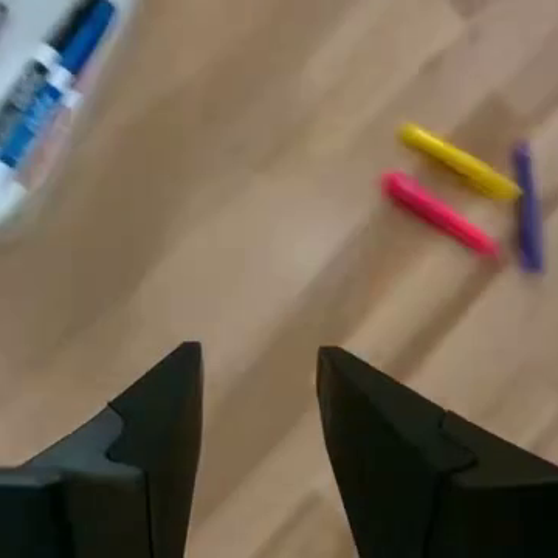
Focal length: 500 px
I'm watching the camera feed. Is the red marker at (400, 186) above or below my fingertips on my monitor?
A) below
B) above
B) above

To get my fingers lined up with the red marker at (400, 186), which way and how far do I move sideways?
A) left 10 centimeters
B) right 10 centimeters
B) right 10 centimeters

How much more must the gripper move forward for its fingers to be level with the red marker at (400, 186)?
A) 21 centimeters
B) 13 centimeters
A) 21 centimeters

